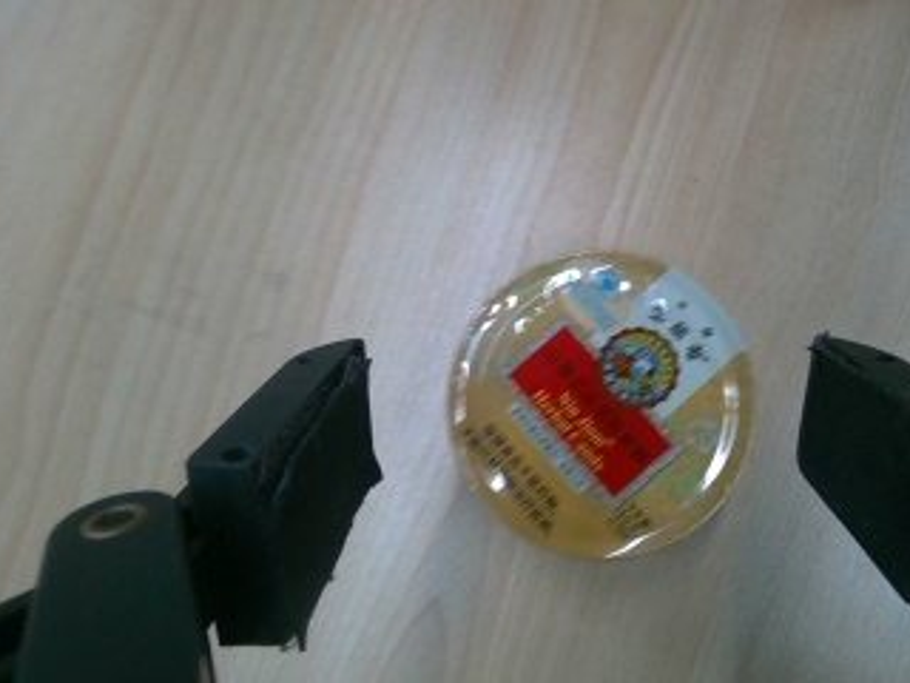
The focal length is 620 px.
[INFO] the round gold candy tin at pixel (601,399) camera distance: 5.4 in
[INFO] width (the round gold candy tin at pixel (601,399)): 2.6 in
